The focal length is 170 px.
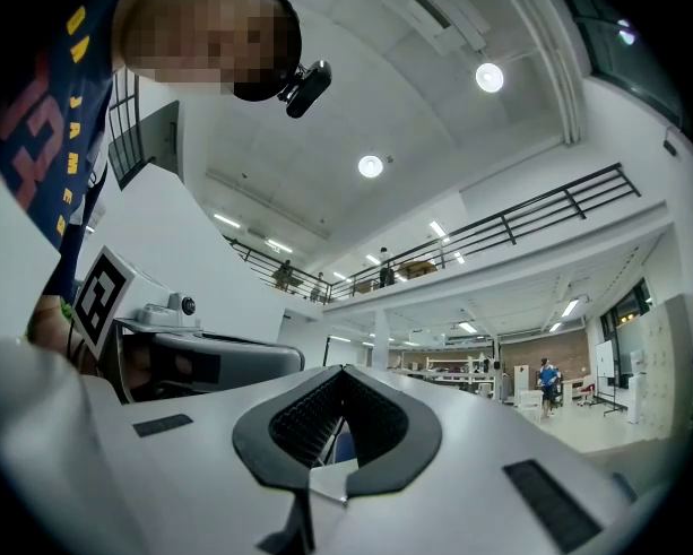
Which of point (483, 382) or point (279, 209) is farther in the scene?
point (279, 209)

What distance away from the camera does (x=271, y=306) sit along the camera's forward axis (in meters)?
3.016

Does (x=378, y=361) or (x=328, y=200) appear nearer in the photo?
(x=378, y=361)

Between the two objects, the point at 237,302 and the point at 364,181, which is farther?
the point at 364,181

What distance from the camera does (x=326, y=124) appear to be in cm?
328.5

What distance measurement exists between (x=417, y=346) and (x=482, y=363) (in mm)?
1072

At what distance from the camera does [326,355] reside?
5.335 meters

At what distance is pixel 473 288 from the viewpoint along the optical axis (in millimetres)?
2242

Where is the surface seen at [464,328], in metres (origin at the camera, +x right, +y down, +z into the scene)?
(3.022, 1.280, 3.787)

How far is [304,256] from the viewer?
6.812 metres

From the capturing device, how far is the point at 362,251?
5.622m

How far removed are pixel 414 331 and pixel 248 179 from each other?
241.15 inches

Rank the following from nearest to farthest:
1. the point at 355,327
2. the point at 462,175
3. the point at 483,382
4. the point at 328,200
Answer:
the point at 483,382
the point at 462,175
the point at 328,200
the point at 355,327

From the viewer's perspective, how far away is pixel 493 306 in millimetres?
3138

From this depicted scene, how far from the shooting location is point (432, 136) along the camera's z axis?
310.9cm

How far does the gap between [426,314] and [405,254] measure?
1589 mm

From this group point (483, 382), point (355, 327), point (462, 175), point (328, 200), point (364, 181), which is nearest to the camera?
point (483, 382)

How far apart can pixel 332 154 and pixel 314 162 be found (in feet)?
1.810

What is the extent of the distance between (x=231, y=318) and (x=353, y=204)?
4.445 metres

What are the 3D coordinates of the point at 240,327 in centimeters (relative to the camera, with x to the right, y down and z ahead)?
(-163.7, 75.9, 230.9)

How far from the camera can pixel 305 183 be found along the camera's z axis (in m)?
4.625

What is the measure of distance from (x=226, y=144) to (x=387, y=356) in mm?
6922

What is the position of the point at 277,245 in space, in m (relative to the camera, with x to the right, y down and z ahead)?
(-2.638, -1.228, 6.226)
